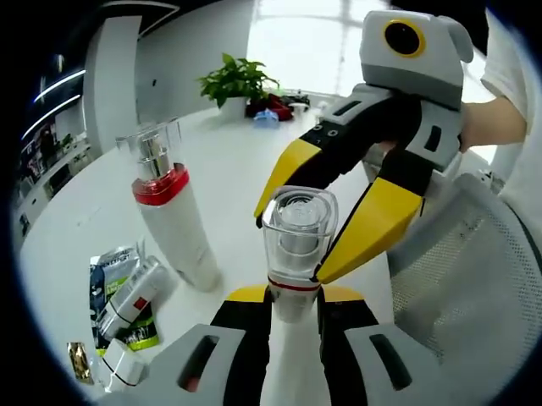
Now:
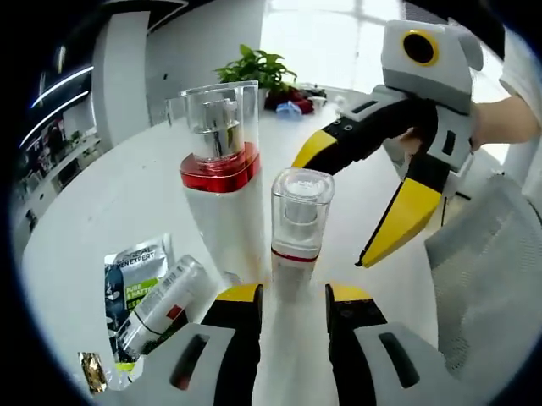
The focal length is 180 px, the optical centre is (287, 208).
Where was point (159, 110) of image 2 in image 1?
[148, 117]
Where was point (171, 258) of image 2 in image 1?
[143, 259]
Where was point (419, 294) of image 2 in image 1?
[374, 300]
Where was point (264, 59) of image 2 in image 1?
[245, 67]
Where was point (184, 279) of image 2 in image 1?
[148, 275]
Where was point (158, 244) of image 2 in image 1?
[134, 247]
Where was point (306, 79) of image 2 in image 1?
[290, 86]
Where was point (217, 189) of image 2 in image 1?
[155, 202]
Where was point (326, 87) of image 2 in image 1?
[310, 93]
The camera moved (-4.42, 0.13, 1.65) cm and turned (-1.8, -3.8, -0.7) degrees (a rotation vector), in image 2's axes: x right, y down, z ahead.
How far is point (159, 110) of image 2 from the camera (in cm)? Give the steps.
In image 1: (148, 117)
Lens distortion: too large to triangulate
Depth by eye ≈ 212.2 cm
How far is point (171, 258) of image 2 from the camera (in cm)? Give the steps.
In image 1: (143, 259)
Lens distortion: too large to triangulate
Depth by eye ≈ 17.4 cm
